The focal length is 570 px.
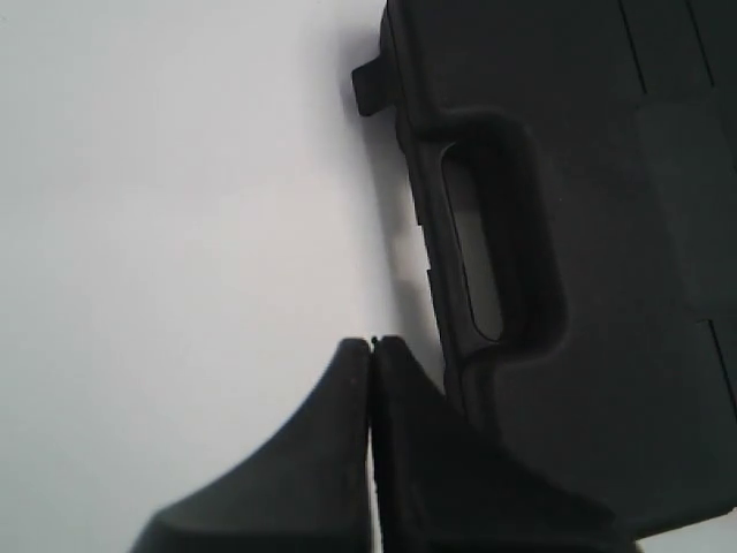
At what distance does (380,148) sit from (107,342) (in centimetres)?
16.7

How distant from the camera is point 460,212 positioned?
0.29 meters

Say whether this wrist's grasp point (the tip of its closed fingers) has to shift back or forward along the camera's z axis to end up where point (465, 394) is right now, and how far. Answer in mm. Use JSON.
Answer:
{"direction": "forward", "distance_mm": 123}

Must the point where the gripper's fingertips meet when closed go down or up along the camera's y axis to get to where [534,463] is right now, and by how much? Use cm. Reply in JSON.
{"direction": "down", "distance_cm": 5.3}

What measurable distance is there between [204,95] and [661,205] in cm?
23.0

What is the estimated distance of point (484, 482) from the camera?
65 mm

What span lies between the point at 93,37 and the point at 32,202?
0.09m

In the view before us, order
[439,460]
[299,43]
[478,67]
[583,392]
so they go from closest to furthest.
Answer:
[439,460]
[583,392]
[478,67]
[299,43]

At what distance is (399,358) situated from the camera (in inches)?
4.13

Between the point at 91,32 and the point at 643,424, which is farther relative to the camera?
the point at 91,32

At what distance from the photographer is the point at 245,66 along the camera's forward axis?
1.002ft

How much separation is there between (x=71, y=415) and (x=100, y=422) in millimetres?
13

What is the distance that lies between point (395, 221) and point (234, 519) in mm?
248

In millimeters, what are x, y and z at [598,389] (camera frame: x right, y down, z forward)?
(96, 58, 237)

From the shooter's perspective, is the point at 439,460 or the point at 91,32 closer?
the point at 439,460

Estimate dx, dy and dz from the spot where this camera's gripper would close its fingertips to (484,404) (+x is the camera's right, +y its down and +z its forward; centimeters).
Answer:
(4.6, 3.1, 11.3)

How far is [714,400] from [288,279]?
0.650 feet

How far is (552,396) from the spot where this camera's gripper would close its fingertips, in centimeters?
13.9

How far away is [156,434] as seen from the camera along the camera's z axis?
26.3 centimetres

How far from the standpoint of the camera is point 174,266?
279mm

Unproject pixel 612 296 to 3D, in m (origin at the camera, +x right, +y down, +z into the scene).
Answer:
(0.106, 0.020, 0.246)

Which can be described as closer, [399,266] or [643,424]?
[643,424]

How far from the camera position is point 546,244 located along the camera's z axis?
0.25 metres

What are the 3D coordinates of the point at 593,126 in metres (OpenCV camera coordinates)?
(0.104, -0.057, 0.261)

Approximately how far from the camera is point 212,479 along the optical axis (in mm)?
262

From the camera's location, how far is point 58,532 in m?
0.25

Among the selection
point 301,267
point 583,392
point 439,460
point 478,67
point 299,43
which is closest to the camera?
point 439,460
